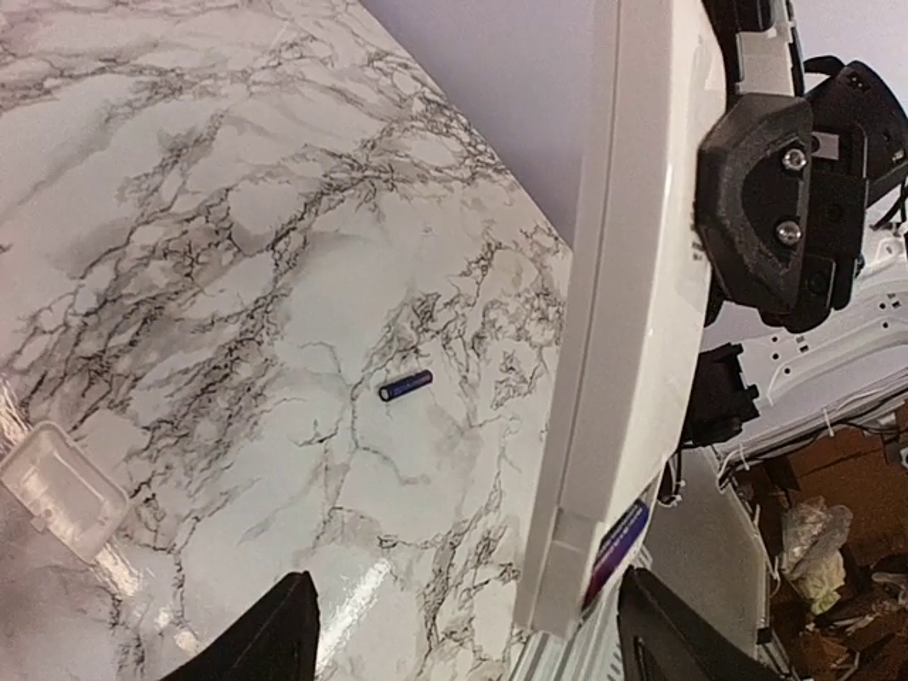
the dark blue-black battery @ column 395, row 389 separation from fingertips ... 8 inches
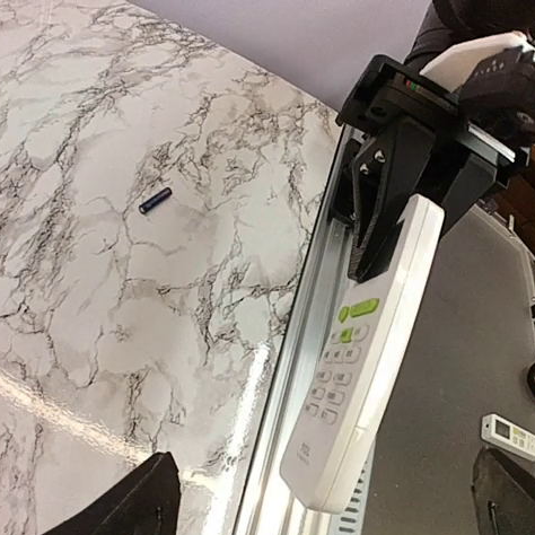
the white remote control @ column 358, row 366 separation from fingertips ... 2 inches
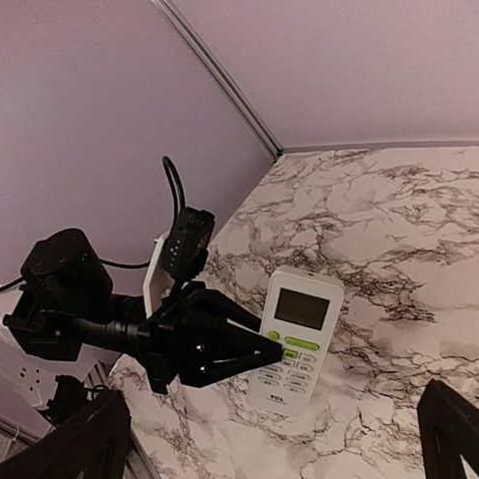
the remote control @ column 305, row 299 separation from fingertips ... 6 inches
